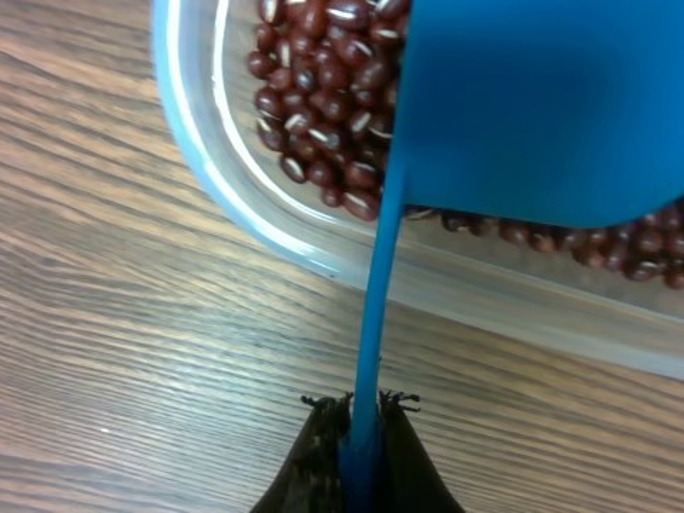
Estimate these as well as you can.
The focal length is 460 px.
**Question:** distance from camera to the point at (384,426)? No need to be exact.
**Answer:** Somewhere near 0.08 m.

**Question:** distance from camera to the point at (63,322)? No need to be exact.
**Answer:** Somewhere near 0.19 m.

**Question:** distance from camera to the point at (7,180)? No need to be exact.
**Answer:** Somewhere near 0.17 m.

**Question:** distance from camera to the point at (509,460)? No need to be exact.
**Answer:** Somewhere near 0.18 m.

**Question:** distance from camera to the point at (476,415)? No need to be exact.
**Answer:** Somewhere near 0.17 m.

